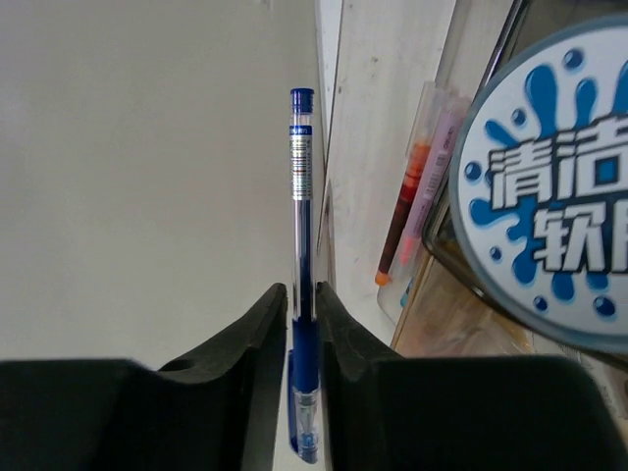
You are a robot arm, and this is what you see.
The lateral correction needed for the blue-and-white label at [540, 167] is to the right.
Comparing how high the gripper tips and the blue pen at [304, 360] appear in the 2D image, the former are higher.
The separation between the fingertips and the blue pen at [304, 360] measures 1.2 in.
